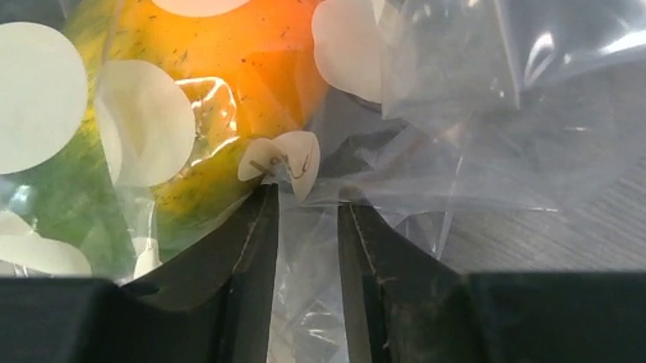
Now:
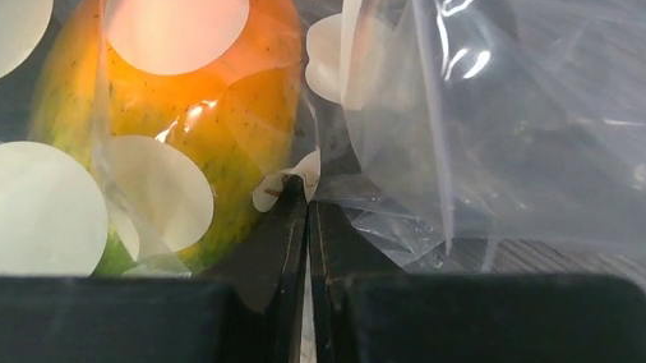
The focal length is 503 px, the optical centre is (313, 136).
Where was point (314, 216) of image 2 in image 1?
on the gripper
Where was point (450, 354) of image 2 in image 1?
on the gripper
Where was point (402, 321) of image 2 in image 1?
on the gripper
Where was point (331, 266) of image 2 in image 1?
on the gripper
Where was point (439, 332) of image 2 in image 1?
on the gripper
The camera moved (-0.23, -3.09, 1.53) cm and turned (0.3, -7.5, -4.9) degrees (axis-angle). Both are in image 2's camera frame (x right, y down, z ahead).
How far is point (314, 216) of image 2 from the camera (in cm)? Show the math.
In image 1: it moves with the camera, so can't triangulate
Estimated depth ≈ 11.8 cm
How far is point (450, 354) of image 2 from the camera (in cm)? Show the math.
In image 1: it moves with the camera, so can't triangulate
Estimated depth ≈ 3.1 cm
